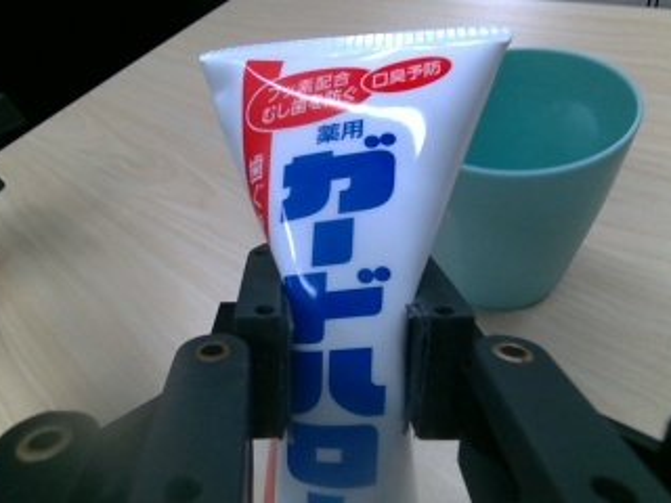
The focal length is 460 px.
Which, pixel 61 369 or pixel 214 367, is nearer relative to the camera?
pixel 214 367

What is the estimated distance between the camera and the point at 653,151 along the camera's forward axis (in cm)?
29.4

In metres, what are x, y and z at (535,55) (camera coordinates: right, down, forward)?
(0.088, -0.087, 0.209)

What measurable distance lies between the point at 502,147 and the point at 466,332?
0.629ft

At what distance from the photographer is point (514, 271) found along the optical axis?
0.209 metres

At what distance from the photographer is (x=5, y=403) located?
25.1 cm

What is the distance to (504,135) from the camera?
0.240 metres

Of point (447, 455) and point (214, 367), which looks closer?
point (214, 367)

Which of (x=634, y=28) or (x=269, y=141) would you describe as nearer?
(x=269, y=141)

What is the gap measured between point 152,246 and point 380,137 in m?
0.281

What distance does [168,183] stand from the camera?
364mm

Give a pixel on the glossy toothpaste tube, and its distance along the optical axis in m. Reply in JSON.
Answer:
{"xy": [353, 200], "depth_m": 0.078}

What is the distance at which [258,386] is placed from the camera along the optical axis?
0.247 ft

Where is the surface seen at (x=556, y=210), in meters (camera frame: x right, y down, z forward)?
(0.081, -0.015, 0.176)

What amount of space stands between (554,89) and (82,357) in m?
0.292

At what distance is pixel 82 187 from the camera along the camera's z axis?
384 mm

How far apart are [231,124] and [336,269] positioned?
3.2 cm

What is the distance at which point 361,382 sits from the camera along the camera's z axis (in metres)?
0.082
